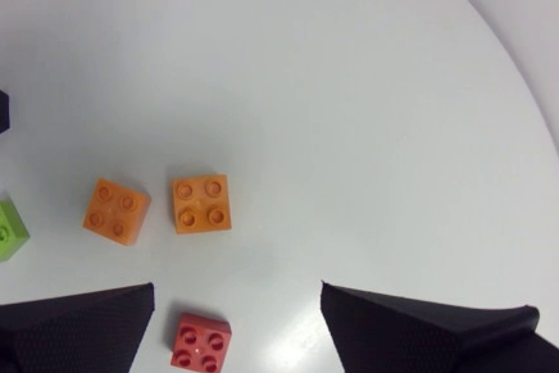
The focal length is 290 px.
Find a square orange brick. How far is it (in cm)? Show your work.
Pixel: (199, 192)
Edges: (173, 207), (228, 201)
Apparent size = √((228 − 173)² + (207 − 201)²) = 55 px
Physical size ≈ 3.1 cm
Depth = focal length × physical size / apparent size = 290 × 3.1 / 55 = 16.3 cm
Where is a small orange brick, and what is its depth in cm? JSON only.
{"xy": [117, 209], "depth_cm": 15.6}
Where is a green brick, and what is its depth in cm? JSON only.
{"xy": [3, 235], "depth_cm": 14.6}
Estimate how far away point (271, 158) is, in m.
0.186
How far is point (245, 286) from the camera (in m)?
0.183
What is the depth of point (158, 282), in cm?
17.7
